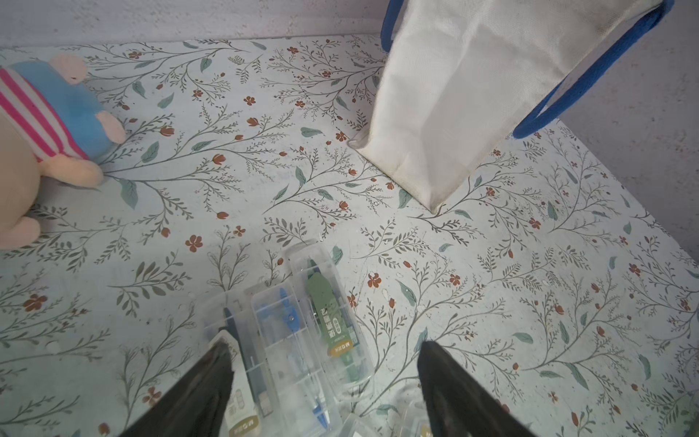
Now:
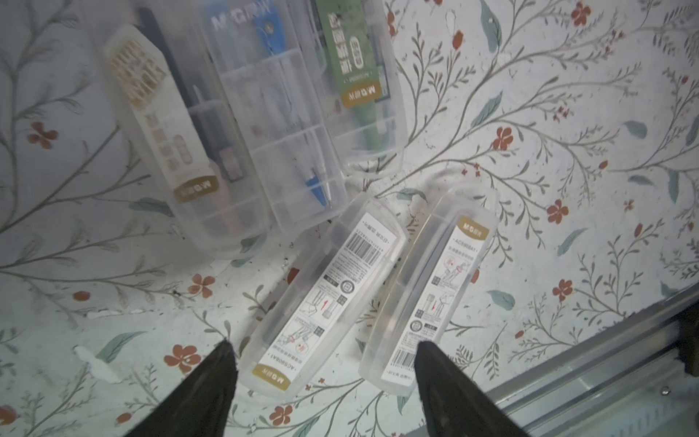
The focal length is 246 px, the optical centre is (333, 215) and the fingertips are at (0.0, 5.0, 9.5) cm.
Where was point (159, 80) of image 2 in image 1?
[233, 357]
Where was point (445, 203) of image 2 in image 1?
[409, 415]
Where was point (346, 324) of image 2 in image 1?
out of view
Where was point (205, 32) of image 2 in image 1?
[257, 320]
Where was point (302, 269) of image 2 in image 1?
out of view
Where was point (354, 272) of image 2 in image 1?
out of view
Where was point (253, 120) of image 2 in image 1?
[281, 371]
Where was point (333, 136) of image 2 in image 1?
[328, 374]
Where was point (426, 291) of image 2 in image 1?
out of view
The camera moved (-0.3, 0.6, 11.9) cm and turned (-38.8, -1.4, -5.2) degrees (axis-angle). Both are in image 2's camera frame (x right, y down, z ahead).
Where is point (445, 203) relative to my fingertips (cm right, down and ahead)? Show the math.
Match in image 1: (409, 415)
Lens distortion: small, but non-square pixels can throw off triangulation
Depth by eye ≈ 15.2 cm
Right of the camera = (x - centre x) · depth / focal length = (445 - 333) · 15.2 / 246 = 6.9 cm
Down from the camera = (y - centre y) · depth / focal length = (203 - 215) · 15.2 / 246 = -0.7 cm
Offset = (right, down, depth) - fingertips = (6.9, -0.7, 15.2) - (0.0, 5.0, 9.5) = (6.9, -5.7, 5.7) cm
Between the fingers? no
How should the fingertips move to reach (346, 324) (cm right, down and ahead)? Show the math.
Match in image 1: out of view, so can't triangulate
Depth by eye ≈ 14.4 cm
Right of the camera ≈ 0.8 cm
Down from the camera ≈ 6.0 cm
Offset = (right, down, depth) - fingertips = (0.8, 6.0, 14.4) - (0.0, 5.0, 9.5) = (0.8, 1.0, 4.9) cm
Between the fingers? no
